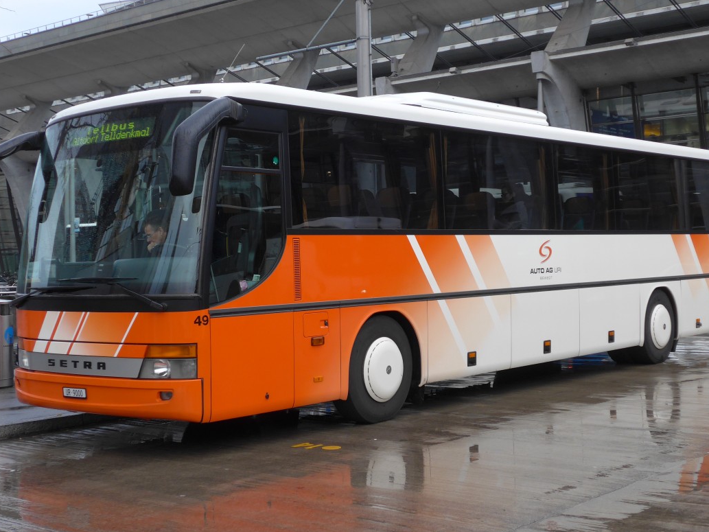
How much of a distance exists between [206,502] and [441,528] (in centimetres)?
180

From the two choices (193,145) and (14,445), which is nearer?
(193,145)

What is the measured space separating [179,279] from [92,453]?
194 cm

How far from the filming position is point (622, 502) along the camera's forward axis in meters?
6.48

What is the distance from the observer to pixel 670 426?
9.46 metres

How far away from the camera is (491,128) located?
1157cm

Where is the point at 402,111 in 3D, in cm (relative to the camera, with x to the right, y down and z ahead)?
(52, -167, 1043)

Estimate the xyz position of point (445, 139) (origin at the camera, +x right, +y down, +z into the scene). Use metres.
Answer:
(1.02, -1.43, 10.92)

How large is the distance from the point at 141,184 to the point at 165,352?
1.50 meters

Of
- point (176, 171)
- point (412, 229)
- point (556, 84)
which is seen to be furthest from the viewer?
point (556, 84)

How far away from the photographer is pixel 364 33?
54.8 feet

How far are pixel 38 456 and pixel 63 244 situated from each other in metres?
1.93

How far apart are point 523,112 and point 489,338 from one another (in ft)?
10.5

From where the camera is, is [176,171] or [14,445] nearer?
[176,171]

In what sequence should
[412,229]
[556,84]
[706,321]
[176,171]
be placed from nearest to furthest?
[176,171] < [412,229] < [706,321] < [556,84]

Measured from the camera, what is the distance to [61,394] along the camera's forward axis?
8.69m

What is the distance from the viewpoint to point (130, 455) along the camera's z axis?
28.6 ft

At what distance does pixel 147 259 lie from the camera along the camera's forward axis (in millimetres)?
8291

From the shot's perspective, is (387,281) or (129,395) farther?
(387,281)

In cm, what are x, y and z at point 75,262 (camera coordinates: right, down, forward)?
(-251, -3, 869)

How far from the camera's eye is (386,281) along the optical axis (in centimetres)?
1005

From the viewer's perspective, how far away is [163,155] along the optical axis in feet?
27.8

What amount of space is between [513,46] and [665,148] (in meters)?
24.0
